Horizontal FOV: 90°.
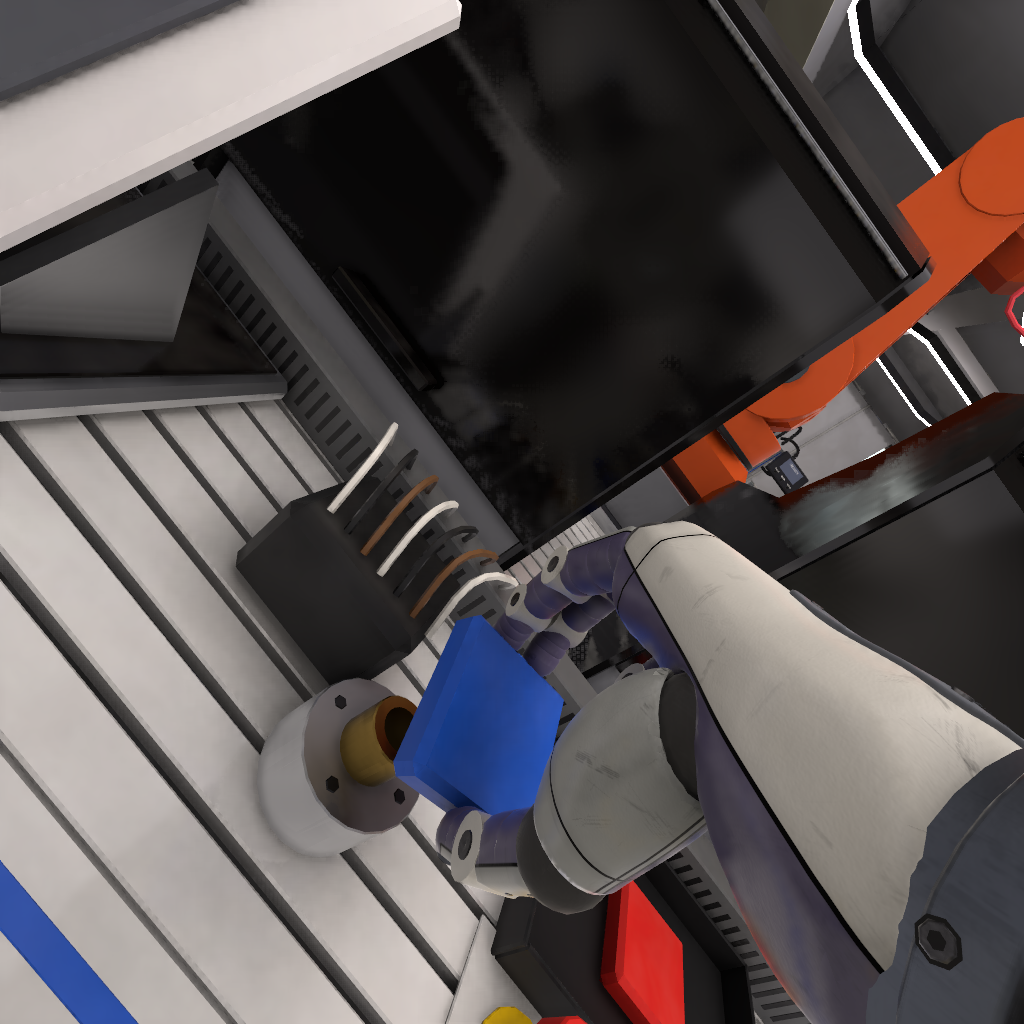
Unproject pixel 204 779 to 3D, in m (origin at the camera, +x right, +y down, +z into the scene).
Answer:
(-0.109, 0.095, 0.180)

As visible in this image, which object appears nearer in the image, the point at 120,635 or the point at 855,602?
the point at 120,635

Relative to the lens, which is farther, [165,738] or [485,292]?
[485,292]

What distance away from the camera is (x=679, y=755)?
0.284 feet

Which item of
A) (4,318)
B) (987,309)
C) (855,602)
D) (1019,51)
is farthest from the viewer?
(987,309)

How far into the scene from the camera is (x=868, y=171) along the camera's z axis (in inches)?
11.91

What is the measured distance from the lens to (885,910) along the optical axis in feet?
0.18

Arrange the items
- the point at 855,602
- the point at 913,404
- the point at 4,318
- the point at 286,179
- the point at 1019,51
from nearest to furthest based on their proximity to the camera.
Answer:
the point at 4,318 → the point at 855,602 → the point at 286,179 → the point at 1019,51 → the point at 913,404

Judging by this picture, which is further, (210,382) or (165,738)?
(210,382)

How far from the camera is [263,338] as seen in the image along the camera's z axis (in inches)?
12.88

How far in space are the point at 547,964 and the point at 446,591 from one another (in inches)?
7.30

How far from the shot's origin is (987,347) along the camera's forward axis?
3493 millimetres

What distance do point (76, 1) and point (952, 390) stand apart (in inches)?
283.02

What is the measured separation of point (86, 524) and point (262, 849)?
0.466 feet

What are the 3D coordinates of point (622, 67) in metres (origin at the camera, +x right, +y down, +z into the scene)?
(0.062, -0.251, 0.286)

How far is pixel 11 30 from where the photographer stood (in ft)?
0.52

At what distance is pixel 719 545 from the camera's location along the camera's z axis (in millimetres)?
121

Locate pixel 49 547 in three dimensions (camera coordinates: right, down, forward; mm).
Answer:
(-168, 13, 184)

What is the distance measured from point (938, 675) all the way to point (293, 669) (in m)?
0.39

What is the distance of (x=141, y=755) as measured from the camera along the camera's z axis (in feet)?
0.56

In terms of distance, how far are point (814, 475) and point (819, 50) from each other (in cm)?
509.2

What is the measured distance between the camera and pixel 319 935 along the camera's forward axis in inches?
7.12

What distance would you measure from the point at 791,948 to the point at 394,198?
39.9cm
